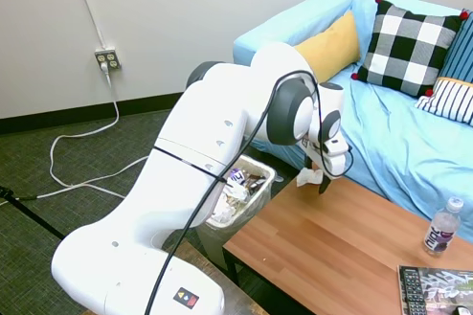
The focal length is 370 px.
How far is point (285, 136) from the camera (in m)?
0.56
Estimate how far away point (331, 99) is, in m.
0.97
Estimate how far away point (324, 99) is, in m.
0.96
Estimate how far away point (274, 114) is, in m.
0.55
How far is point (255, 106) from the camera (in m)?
0.56
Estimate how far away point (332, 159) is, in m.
1.05
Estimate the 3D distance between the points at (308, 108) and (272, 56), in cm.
13.9
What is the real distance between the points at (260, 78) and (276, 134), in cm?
8.9
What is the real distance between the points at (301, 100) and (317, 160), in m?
0.59
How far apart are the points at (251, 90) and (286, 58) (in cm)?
11.3
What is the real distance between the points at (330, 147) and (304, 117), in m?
0.48
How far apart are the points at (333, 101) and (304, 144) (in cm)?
24.2
